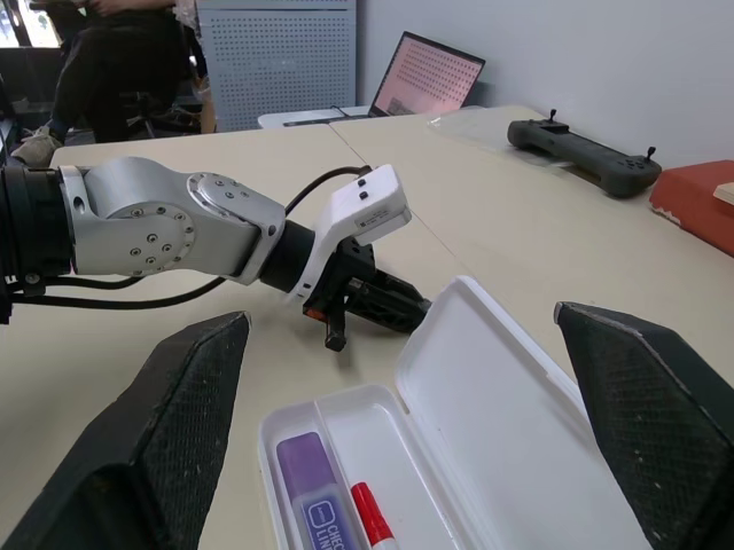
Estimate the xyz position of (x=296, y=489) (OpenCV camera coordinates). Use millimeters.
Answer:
(-36, 120, 251)

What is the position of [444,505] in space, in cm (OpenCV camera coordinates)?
(4.6, 12.8, 24.9)

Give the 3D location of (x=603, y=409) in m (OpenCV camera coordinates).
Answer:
(0.045, 0.025, 0.084)

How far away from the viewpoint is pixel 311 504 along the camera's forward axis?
24.4 centimetres

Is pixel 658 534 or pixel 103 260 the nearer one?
pixel 658 534

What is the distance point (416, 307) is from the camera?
1.115 feet

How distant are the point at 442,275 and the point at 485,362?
0.593 feet

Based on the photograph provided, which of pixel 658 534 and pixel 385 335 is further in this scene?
pixel 385 335

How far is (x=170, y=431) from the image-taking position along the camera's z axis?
0.208 ft

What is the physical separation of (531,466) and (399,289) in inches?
6.14

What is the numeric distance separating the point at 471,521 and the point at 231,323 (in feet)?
0.690

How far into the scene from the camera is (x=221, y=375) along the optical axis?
85 millimetres

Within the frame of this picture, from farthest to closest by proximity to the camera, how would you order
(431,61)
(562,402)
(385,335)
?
(431,61) > (385,335) > (562,402)

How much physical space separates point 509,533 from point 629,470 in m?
0.181

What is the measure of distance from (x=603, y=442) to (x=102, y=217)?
9.50 inches

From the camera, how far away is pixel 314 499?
247 mm

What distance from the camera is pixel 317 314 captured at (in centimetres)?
32.6

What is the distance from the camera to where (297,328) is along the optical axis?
35.4 centimetres

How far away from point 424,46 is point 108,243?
1022 millimetres

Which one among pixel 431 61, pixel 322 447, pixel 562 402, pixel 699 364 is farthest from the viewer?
pixel 431 61

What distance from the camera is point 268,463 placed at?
0.877ft

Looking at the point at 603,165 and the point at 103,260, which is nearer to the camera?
the point at 103,260

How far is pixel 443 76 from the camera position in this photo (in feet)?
3.310
